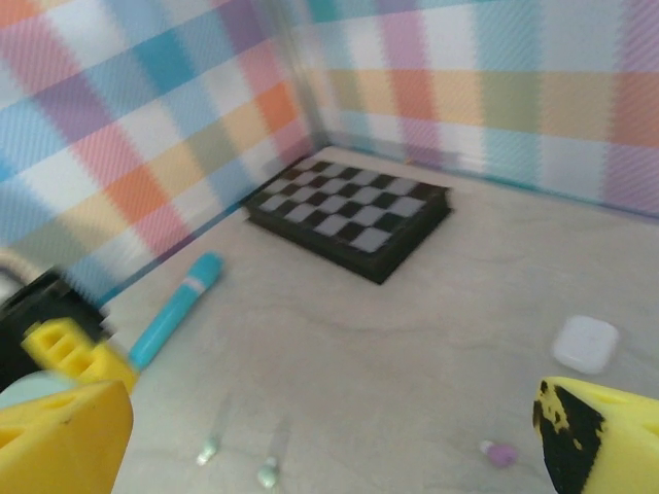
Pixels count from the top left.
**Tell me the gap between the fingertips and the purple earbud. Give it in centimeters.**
32.4

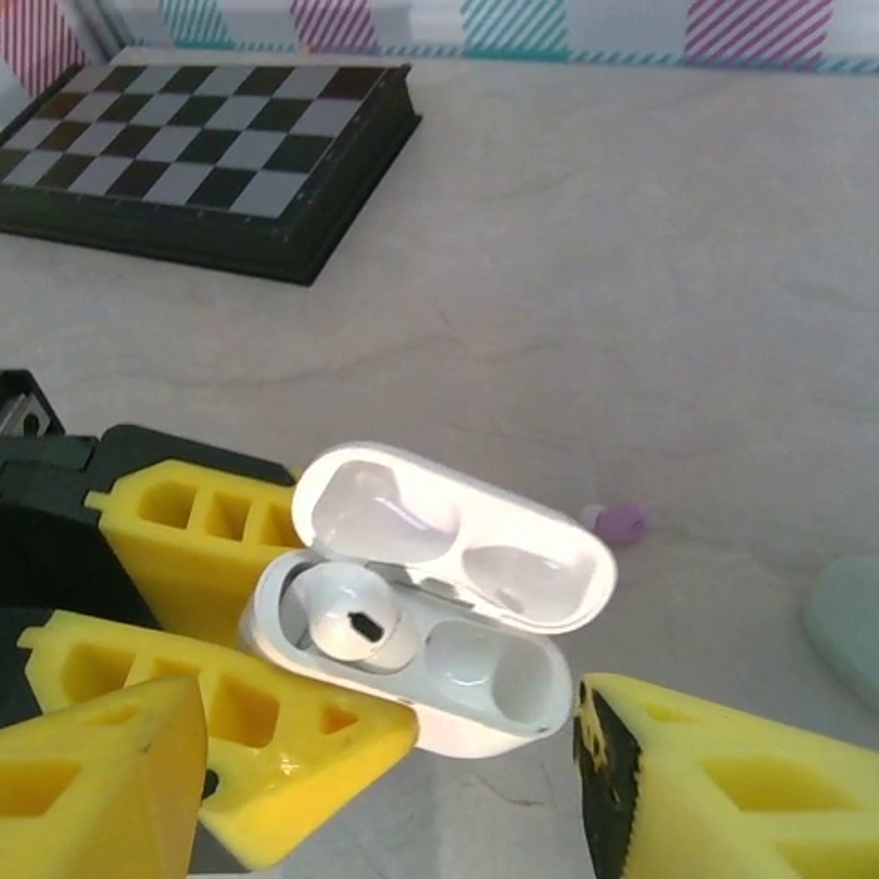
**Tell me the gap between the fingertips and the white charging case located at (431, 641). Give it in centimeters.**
3.2

